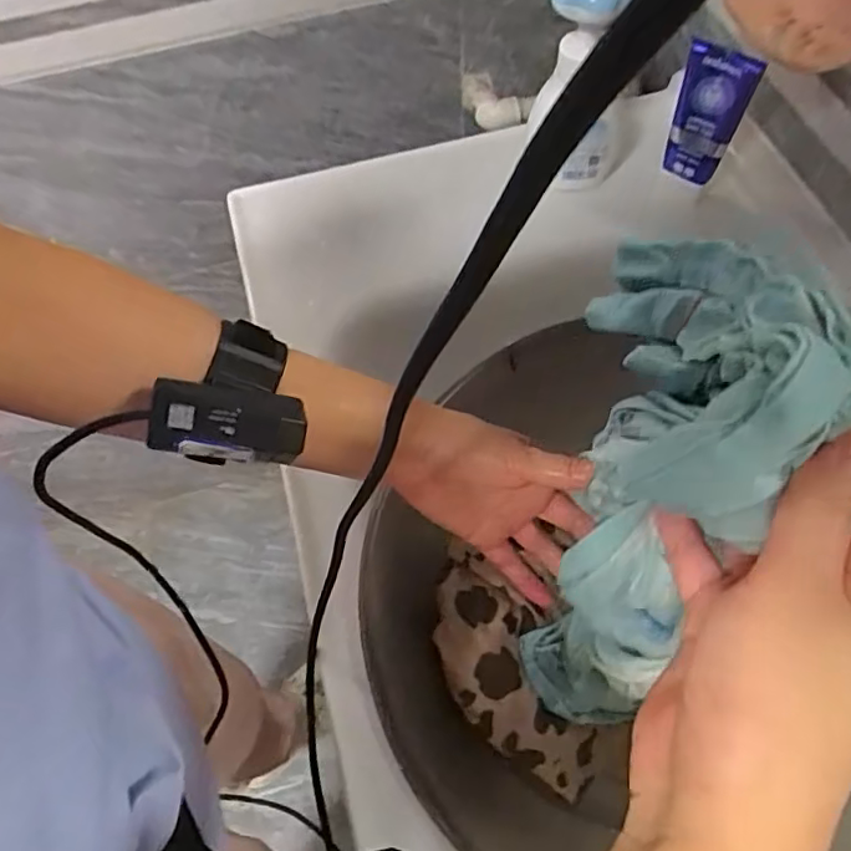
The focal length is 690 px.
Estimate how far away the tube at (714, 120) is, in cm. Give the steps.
Edges: (732, 49), (678, 177)
True span ~ 12.0 cm
Apparent span = sqrt((732 - 678)**2 + (177 - 49)**2) = 139 px
Depth = focal length * true span / apparent span = 690 * 12.0 / 139 = 59.6 cm
